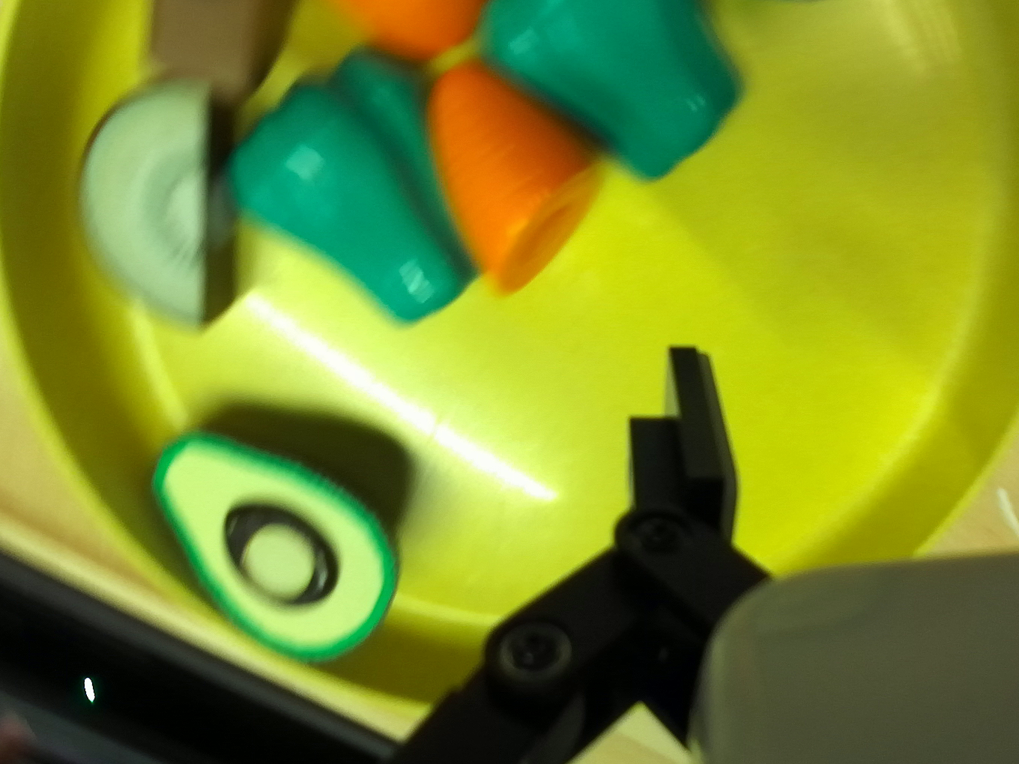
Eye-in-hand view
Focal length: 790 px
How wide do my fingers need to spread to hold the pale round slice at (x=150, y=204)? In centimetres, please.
2.6 centimetres

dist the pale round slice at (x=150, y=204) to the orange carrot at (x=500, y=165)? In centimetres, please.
Just about 7.5 centimetres.

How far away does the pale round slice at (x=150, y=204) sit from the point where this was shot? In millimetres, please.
168 millimetres from the camera.

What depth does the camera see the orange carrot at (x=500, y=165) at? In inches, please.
Looks like 6.5 inches.

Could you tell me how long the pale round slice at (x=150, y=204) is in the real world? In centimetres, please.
It measures roughly 4.6 centimetres.

